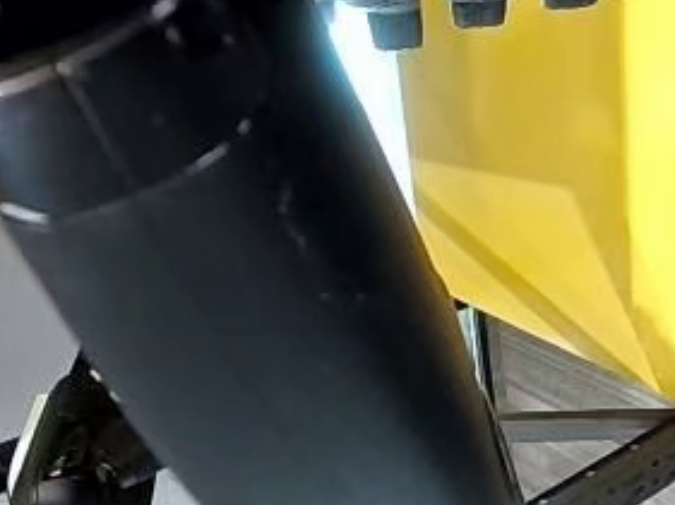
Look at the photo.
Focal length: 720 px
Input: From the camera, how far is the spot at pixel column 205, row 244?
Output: 5.6cm
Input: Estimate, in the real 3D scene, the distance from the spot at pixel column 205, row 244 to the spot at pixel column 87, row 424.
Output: 42.5cm
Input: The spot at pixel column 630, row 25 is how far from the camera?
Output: 57.4cm
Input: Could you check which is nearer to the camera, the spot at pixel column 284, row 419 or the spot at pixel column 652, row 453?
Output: The spot at pixel column 284, row 419
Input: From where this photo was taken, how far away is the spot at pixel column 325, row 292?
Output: 6.1cm
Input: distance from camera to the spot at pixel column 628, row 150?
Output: 61.2cm
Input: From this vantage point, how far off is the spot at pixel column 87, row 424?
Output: 44.6cm
